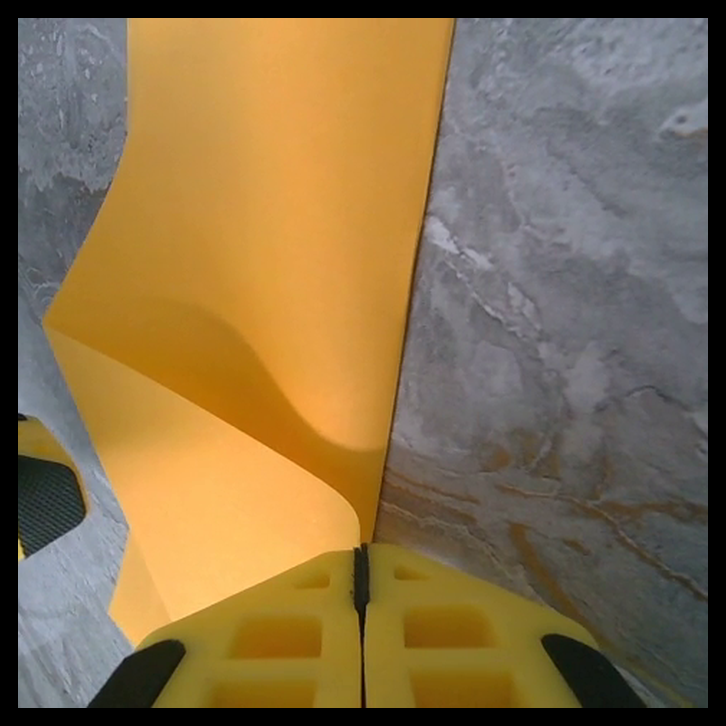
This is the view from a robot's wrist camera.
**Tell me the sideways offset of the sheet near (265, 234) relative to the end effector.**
left by 0.018 m

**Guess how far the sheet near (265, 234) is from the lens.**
0.111 m

